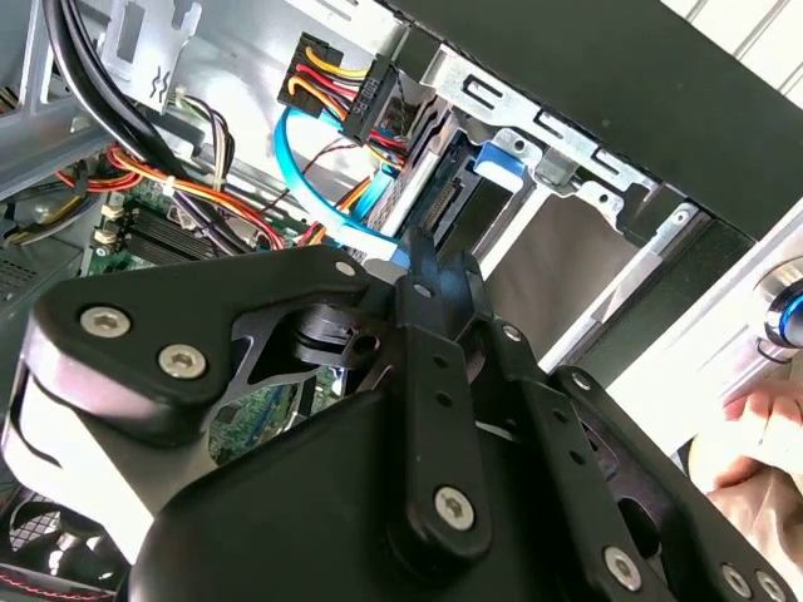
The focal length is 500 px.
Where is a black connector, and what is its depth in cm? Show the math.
Location: (374, 93)
Opposite edges: (352, 140), (390, 61)
Span in pixels = √((390 - 352)² + (140 - 61)²) = 88 px
Physical span ≈ 2.4 cm
Depth = focal length · physical span / span in pixels = 500 · 2.4 / 88 = 13.6 cm
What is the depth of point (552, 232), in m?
0.286
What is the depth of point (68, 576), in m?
0.319
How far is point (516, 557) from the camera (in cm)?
6.9
